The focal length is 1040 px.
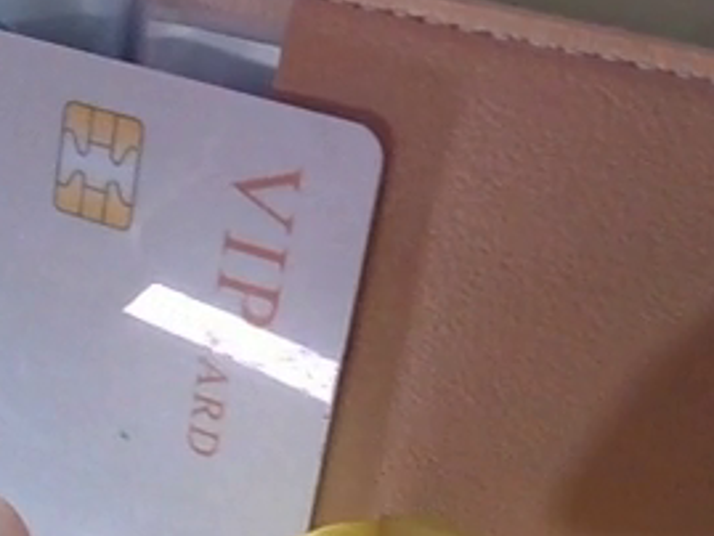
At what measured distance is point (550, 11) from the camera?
92mm

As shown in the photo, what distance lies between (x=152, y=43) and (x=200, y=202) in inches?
0.70

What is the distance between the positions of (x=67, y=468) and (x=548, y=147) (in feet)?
0.203

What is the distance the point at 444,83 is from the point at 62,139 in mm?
39

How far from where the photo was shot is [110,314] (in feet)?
0.350

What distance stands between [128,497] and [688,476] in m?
0.057

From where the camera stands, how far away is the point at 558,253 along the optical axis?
0.093 metres

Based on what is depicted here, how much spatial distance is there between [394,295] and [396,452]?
0.016 m

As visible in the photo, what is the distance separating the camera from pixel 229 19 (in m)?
0.102

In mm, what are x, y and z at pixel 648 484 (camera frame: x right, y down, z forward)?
(27, 20, 96)

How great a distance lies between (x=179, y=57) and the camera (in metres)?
0.103

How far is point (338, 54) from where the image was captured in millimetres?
95

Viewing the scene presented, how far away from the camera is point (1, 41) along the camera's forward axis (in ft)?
0.338

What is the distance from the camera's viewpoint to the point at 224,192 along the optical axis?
0.100m

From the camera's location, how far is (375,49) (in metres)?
0.094

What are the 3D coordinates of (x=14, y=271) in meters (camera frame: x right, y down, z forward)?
(-0.036, 0.000, 0.109)

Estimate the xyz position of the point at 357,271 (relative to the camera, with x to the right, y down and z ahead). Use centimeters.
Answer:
(0.0, 0.0, 9.9)

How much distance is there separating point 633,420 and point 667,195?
21 mm
